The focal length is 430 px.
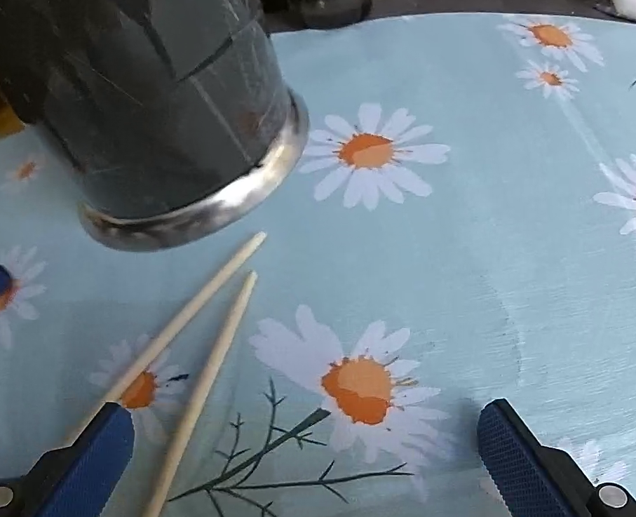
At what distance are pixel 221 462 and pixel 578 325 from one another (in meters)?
0.12

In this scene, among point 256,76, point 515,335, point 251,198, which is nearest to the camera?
point 515,335

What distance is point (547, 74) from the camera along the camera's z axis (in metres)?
0.20

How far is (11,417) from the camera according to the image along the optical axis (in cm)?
13.3

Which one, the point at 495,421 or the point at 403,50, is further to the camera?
the point at 403,50

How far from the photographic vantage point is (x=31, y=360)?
0.15 meters

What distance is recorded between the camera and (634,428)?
10.2cm

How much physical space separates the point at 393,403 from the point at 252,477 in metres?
0.05

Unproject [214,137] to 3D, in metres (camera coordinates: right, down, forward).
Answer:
(-0.036, -0.043, 0.145)

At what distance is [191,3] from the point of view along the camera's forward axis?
107 mm

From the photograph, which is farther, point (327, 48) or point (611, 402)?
point (327, 48)

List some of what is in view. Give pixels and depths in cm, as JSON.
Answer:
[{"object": "chopsticks", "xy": [203, 394], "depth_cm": 13.0}, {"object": "holder", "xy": [133, 51], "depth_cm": 10.7}]

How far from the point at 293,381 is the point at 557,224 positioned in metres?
0.11

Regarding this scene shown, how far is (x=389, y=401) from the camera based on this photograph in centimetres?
12.2

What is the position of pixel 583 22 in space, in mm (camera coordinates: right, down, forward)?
(185, -167, 225)

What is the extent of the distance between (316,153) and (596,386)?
14.1 cm

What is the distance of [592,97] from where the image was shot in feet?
0.60

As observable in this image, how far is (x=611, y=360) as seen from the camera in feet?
0.38
